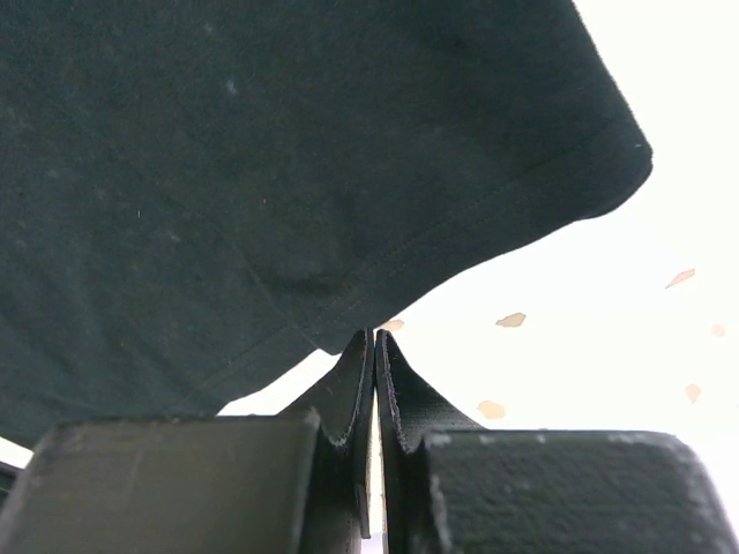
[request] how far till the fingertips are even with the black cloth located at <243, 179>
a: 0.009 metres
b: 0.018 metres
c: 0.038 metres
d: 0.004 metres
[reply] c
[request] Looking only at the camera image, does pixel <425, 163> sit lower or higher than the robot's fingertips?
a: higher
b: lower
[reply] a
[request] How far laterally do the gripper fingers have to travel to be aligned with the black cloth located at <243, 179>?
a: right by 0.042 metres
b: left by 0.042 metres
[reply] b
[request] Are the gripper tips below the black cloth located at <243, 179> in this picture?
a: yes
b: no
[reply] a
